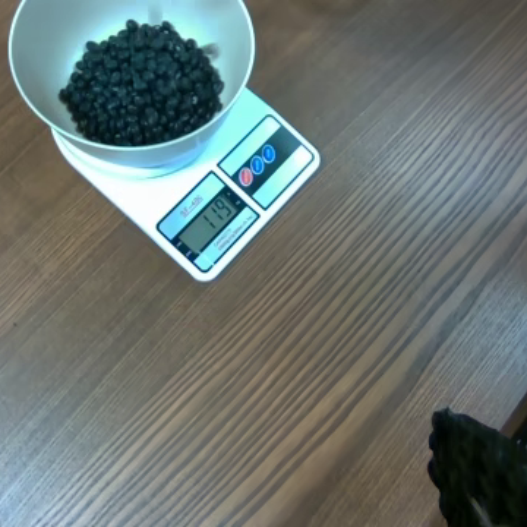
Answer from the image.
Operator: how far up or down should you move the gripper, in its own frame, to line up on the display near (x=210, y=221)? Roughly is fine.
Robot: In the end effector's frame, the vertical correction needed to align with the display near (x=210, y=221) is 64 millimetres down.
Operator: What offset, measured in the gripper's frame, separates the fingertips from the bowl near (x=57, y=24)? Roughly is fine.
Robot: To get to the bowl near (x=57, y=24): 121 millimetres to the left, 79 millimetres up and 325 millimetres forward.
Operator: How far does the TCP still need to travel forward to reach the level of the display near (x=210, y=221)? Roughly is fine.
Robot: Roughly 287 millimetres.
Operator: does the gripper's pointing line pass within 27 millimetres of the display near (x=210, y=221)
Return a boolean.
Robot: False
